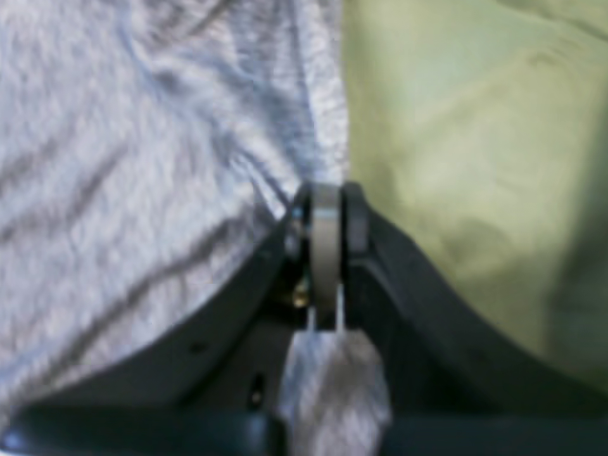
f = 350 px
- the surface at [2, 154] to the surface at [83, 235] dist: 2.2 inches.
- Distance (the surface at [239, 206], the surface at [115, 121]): 2.8 inches.
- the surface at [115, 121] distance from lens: 6.9 inches.
